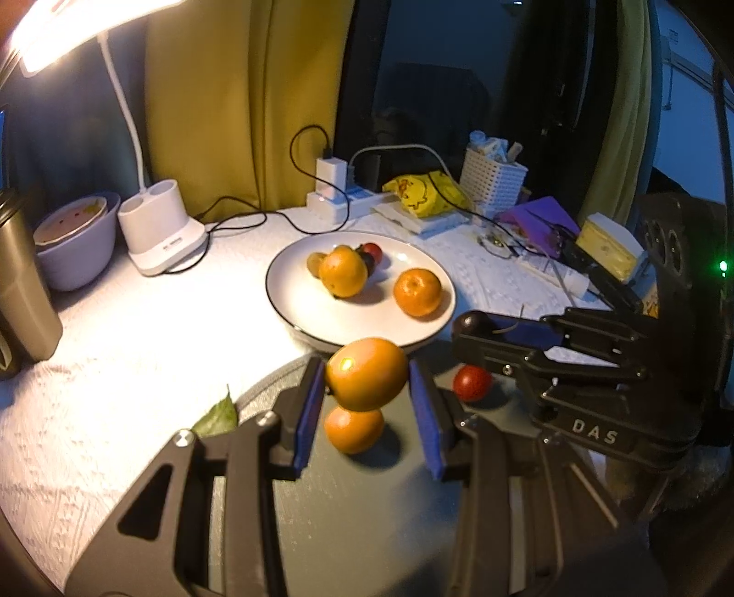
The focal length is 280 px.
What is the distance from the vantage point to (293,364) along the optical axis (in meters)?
0.211

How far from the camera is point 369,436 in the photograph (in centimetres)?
15.2

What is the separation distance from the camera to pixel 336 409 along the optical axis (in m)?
0.160

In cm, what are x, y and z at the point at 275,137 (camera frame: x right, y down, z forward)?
(-12.3, -21.9, 33.0)

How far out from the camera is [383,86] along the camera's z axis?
16.03 inches

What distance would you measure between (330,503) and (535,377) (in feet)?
0.444

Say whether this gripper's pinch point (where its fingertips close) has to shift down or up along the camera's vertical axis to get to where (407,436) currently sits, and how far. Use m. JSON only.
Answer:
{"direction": "down", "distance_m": 0.062}

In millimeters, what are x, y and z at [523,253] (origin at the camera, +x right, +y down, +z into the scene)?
(252, -69, 392)

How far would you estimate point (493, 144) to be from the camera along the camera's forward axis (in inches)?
16.42

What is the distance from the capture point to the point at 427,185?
1.259 feet

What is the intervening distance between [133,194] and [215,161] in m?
0.122

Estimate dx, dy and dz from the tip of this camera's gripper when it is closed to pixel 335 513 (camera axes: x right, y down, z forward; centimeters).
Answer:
(-1.7, 9.5, 0.0)

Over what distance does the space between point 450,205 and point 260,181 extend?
0.291 metres

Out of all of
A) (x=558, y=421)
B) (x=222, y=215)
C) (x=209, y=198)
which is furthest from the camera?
(x=222, y=215)

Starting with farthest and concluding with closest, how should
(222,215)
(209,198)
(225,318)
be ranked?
(222,215) → (209,198) → (225,318)

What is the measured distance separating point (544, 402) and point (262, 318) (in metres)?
0.227

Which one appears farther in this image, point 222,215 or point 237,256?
point 222,215

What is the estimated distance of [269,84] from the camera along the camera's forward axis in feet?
0.874

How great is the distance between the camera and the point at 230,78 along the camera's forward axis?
0.734 feet

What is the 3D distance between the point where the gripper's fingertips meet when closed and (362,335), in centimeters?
10.5

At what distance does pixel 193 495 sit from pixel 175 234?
0.344 m

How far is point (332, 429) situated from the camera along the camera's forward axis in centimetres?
15.2

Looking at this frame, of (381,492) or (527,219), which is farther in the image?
(527,219)

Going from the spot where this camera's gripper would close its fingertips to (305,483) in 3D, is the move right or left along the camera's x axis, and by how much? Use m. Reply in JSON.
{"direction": "left", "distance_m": 0.037}

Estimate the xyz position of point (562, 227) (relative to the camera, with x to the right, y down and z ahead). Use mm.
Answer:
(368, -129, 420)

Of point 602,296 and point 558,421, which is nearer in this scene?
point 558,421
